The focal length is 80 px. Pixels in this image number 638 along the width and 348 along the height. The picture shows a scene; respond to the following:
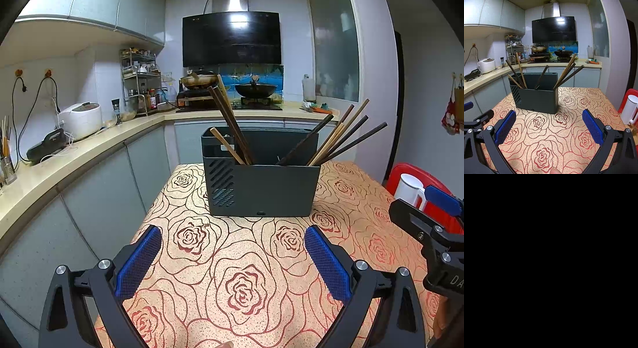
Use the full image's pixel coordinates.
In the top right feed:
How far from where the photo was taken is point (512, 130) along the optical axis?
0.25m

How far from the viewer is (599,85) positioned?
102.1cm

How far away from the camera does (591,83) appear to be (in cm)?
108.4

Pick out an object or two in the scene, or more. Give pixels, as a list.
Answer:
- white kettle (631,109)

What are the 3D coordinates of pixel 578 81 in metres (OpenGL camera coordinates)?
(0.387, 0.083, -1.122)

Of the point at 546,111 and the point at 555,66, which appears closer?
the point at 546,111

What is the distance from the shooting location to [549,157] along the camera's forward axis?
0.546ft

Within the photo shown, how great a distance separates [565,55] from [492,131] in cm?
131.2

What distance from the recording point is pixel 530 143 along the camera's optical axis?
211 mm

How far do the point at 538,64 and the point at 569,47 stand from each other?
765 mm

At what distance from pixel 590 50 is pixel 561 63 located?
2.318 feet

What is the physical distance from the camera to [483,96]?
59.4cm

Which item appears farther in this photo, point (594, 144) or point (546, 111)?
point (546, 111)

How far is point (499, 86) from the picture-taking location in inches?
31.71

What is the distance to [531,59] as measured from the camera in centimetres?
160.3

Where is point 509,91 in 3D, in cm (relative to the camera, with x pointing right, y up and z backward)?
(-54.7, -6.2, -99.3)

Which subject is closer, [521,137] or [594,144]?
[594,144]

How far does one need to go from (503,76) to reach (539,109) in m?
0.76
